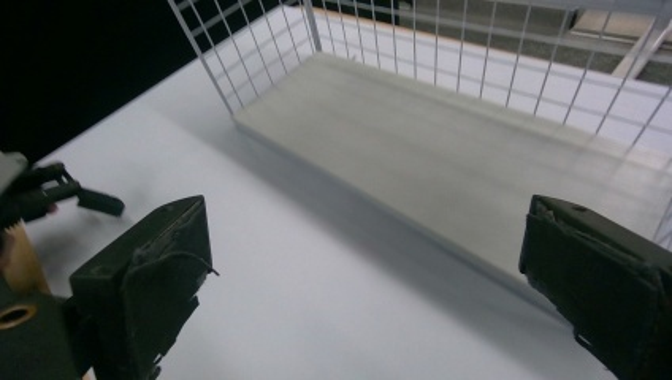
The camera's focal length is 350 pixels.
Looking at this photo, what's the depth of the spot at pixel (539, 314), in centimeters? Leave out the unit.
22.5
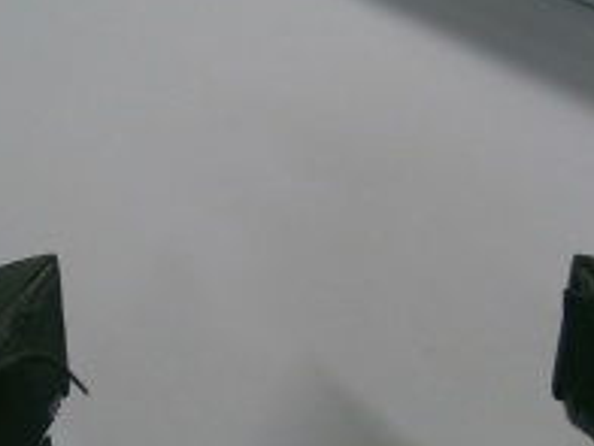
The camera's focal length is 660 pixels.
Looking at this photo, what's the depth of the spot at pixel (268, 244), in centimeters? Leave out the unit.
17.6
